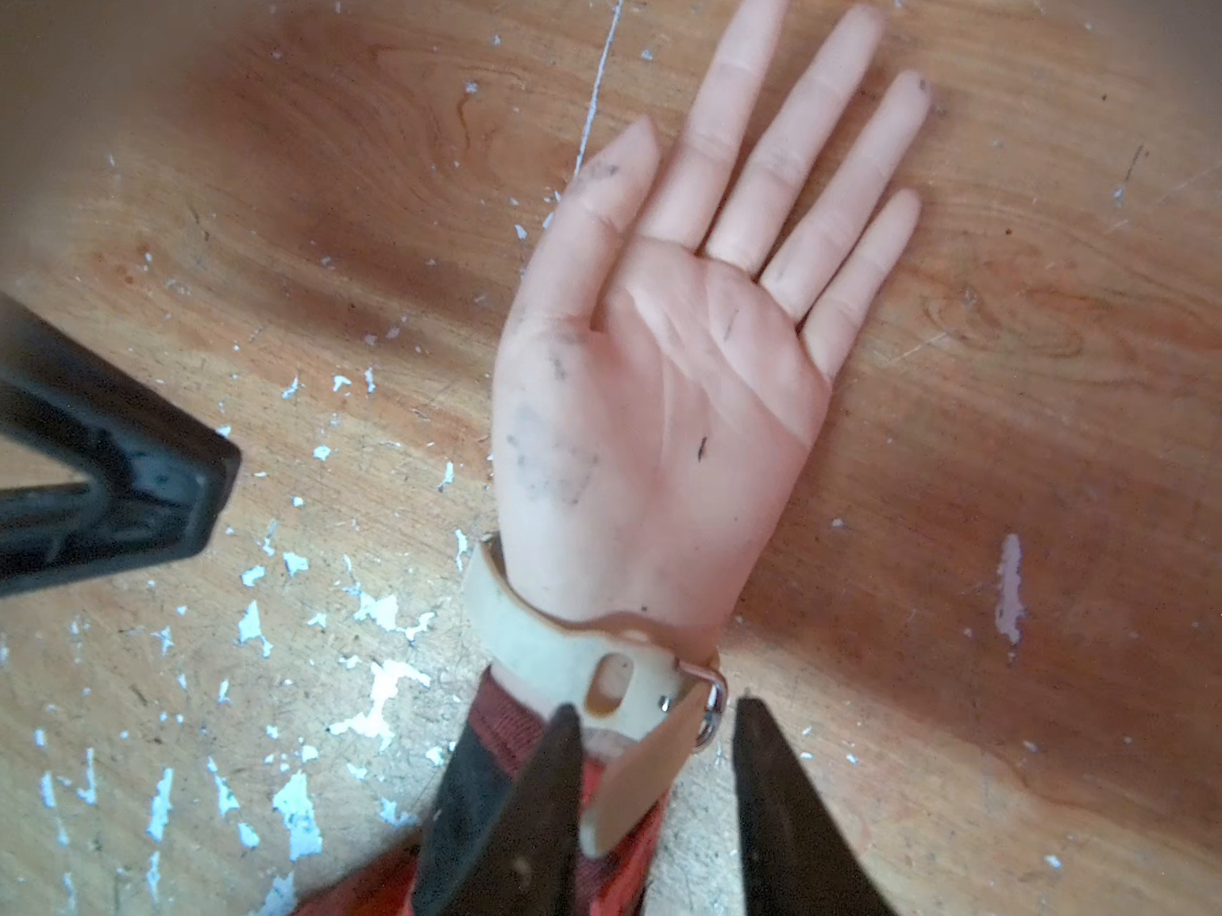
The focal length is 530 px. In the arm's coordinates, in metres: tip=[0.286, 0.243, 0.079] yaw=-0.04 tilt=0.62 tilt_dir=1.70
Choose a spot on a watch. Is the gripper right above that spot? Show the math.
Watch: pixel (540, 640)
Spot straight below the gripper: (679, 680)
Gap right in the image ≈ -0.031 m
Gap up in the image ≈ 0.009 m
Image right, in the arm's axes = (cos(yaw), sin(yaw)) = (cos(-0.04), sin(-0.04)) = (0.999, -0.040)
Image up, in the arm's axes = (-sin(yaw), cos(yaw)) = (0.040, 0.999)
Move = gap right * image right + gap up * image up = -0.031 * (0.999, -0.040) + 0.009 * (0.040, 0.999) = (-0.031, 0.010) m
Target = tip + move = (0.286, 0.243) + (-0.031, 0.010) = (0.255, 0.253) m
Distance to move = sqrt((-0.031)^2 + 0.010^2) = 0.033 m
Lined up (within 0.02 m)? 0.033 >= 0.02, so no
